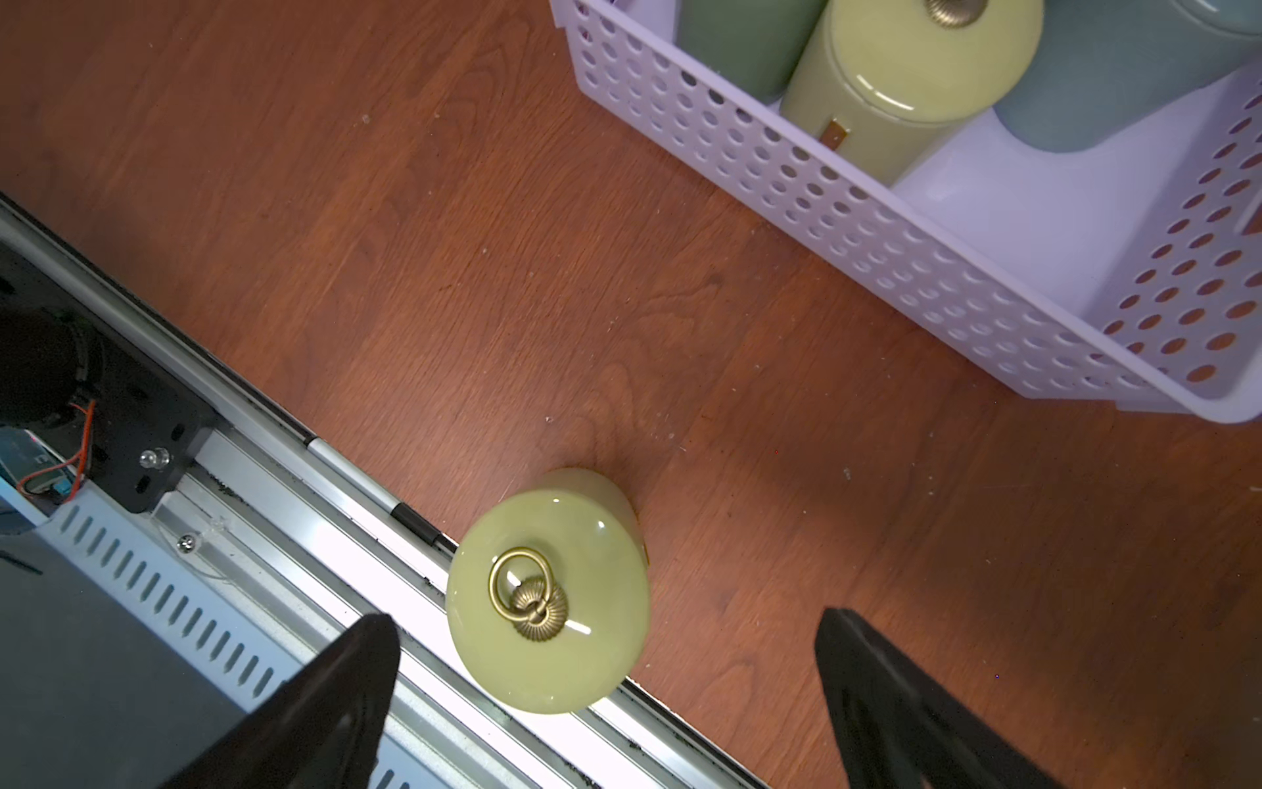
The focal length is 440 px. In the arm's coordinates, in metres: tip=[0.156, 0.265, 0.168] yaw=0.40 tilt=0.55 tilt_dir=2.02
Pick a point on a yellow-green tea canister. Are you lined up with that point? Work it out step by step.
Yellow-green tea canister: at (547, 593)
Going straight down, the gripper lands at: (617, 550)
Offset right in the image ≈ -0.024 m
Offset up in the image ≈ -0.011 m
Image right, in the arm's axes = (cos(yaw), sin(yaw)) = (cos(0.40), sin(0.40)) = (0.921, 0.389)
Image up, in the arm's axes = (-sin(yaw), cos(yaw)) = (-0.389, 0.921)
Move = offset right * image right + offset up * image up = -0.024 * (0.921, 0.389) + (-0.011) * (-0.389, 0.921) = (-0.018, -0.019) m
Target = tip + move = (0.156, 0.265) + (-0.018, -0.019) = (0.138, 0.246) m
Distance to move = sqrt((-0.018)^2 + (-0.019)^2) = 0.026 m
Lined up (within 0.02 m)? 0.026 >= 0.02, so no
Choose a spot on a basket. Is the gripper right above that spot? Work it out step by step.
Basket: at (819, 205)
Going straight down, the gripper lands at: (617, 550)
Offset right in the image ≈ 0.095 m
Offset up in the image ≈ 0.142 m
Image right, in the arm's axes = (cos(yaw), sin(yaw)) = (cos(0.40), sin(0.40)) = (0.921, 0.389)
Image up, in the arm's axes = (-sin(yaw), cos(yaw)) = (-0.389, 0.921)
Move = offset right * image right + offset up * image up = 0.095 * (0.921, 0.389) + 0.142 * (-0.389, 0.921) = (0.032, 0.168) m
Target = tip + move = (0.156, 0.265) + (0.032, 0.168) = (0.188, 0.433) m
Distance to move = sqrt(0.032^2 + 0.168^2) = 0.171 m
Lined up (within 0.02 m)? 0.171 >= 0.02, so no
